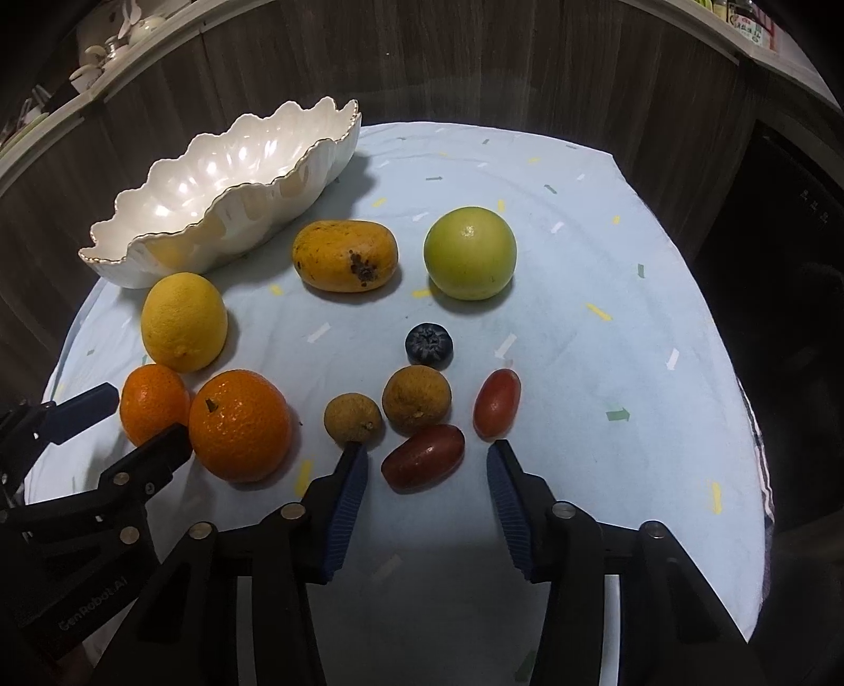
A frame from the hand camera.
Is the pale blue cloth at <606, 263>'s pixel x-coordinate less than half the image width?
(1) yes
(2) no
(2) no
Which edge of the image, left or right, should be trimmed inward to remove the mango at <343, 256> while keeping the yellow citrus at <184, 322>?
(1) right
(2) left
(1) right
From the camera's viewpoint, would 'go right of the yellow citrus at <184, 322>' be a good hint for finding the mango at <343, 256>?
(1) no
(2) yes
(2) yes
